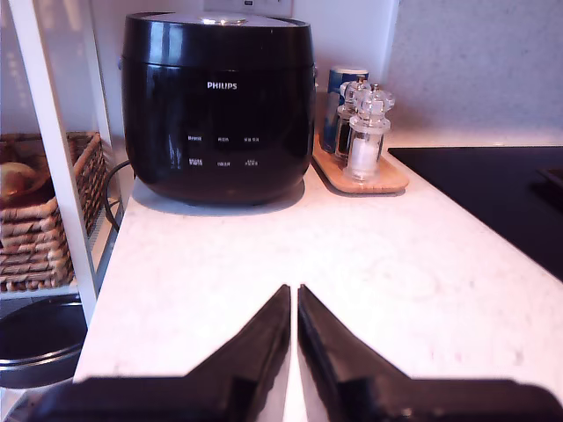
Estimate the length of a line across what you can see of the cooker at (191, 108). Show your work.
Real span ≈ 21.7 cm
Edge pixels: (122, 108), (314, 108)
Span in pixels = 314 - 122 = 192 px
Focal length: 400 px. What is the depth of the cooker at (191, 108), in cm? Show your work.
Distance = focal length × real span / span in pixels = 400 × 21.7 / 192 = 45.2 cm
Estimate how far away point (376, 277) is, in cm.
39.4
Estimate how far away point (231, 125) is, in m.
0.425
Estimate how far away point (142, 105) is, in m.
0.430
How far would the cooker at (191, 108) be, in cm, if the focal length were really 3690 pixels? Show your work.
Distance = focal length × real span / span in pixels = 3690 × 21.7 / 192 = 417.0 cm
